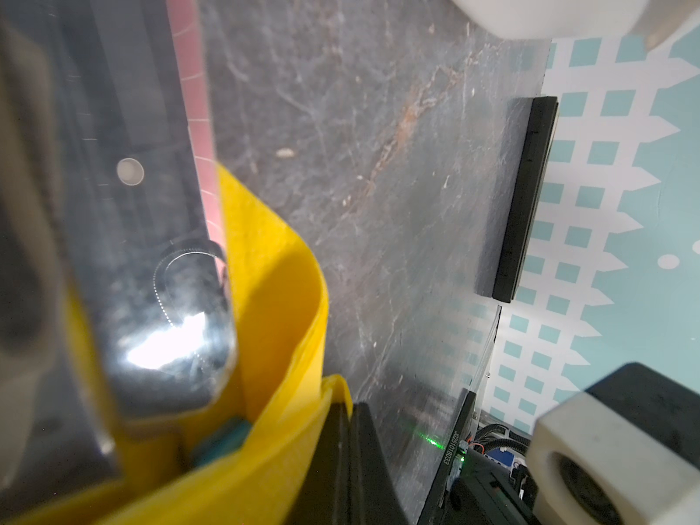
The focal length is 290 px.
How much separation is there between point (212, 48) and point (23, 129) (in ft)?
0.08

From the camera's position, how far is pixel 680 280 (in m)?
0.42

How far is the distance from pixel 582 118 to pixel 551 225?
0.500 feet

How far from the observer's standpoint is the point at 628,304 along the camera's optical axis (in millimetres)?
465

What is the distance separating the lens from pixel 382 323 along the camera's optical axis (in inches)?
4.56

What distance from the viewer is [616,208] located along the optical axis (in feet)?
1.42

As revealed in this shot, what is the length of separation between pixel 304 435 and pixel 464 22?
0.495ft

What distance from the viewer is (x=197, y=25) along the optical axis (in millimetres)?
40

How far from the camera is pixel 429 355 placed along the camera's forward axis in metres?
0.19

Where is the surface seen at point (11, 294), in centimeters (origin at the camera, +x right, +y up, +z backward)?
(-3.7, -0.3, -3.2)

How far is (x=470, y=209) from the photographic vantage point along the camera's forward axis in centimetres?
19.9

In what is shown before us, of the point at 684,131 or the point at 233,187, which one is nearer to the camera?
the point at 233,187

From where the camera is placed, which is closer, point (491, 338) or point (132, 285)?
point (132, 285)

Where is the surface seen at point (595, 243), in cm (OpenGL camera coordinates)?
(38.4, 2.8, -46.1)

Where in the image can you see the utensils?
(220, 443)

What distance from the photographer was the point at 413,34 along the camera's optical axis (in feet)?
0.29

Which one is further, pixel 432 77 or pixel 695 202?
pixel 695 202

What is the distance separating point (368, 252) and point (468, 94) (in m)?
0.10
